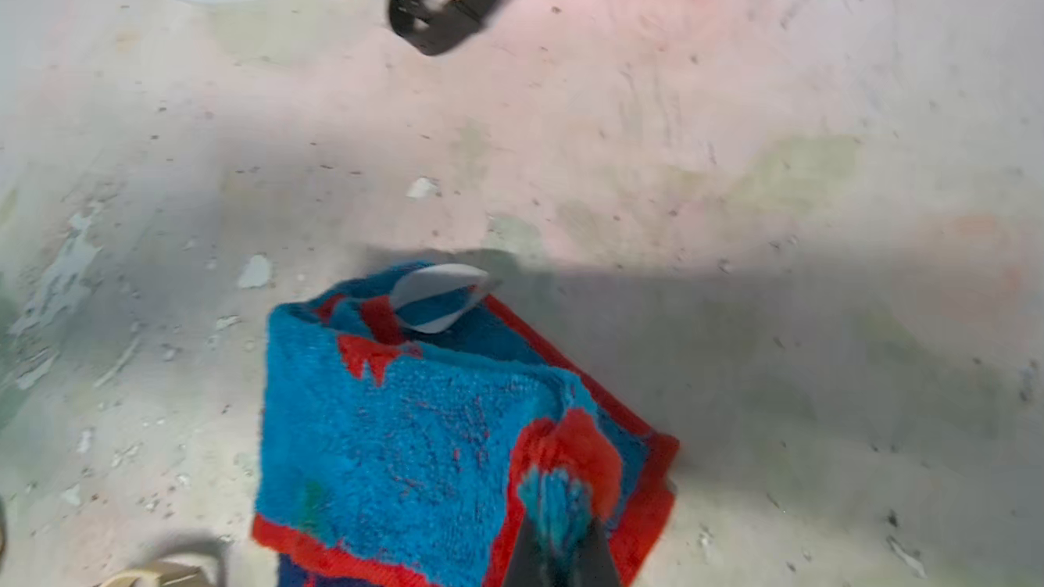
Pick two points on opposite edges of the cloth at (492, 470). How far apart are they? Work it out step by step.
Real size ≈ 14.4 cm
Opposite edges: (261, 470), (666, 470)
Size in the image = 666 - 261 = 405 px
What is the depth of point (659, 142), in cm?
22.8
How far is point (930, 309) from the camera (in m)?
0.180
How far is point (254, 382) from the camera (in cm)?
25.7
